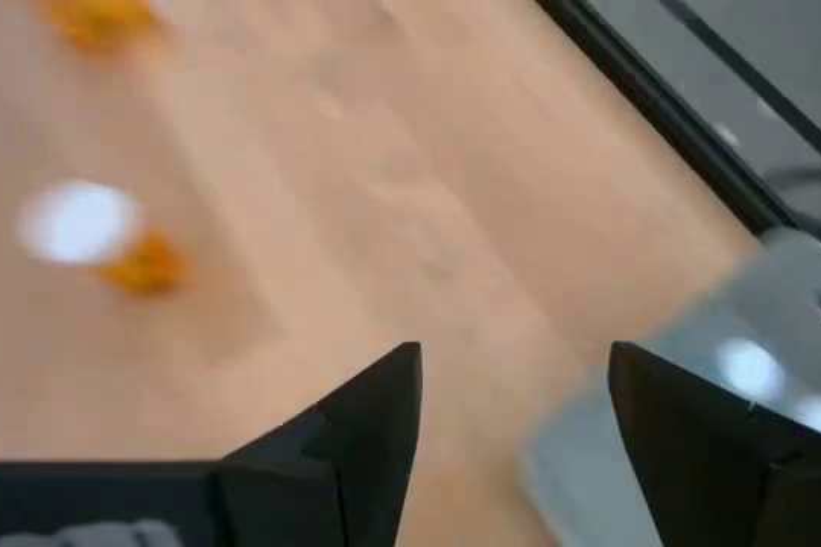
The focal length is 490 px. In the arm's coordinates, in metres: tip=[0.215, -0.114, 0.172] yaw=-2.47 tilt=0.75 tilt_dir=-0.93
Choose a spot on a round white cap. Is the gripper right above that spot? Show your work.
Round white cap: at (81, 218)
Spot straight below the gripper: (474, 432)
Gap right in the image ≈ -0.200 m
Gap up in the image ≈ 0.094 m
Image right, in the arm's axes = (cos(yaw), sin(yaw)) = (cos(-2.47), sin(-2.47)) = (-0.783, -0.622)
Image up, in the arm's axes = (-sin(yaw), cos(yaw)) = (0.622, -0.783)
Move = gap right × image right + gap up × image up = -0.200 × (-0.783, -0.622) + 0.094 × (0.622, -0.783) = (0.215, 0.051) m
Target = tip + move = (0.215, -0.114) + (0.215, 0.051) = (0.430, -0.063) m
Length of the move = √(0.215² + 0.051²) = 0.221 m
Lined up (within 0.02 m)? 0.221 ≥ 0.02, so no
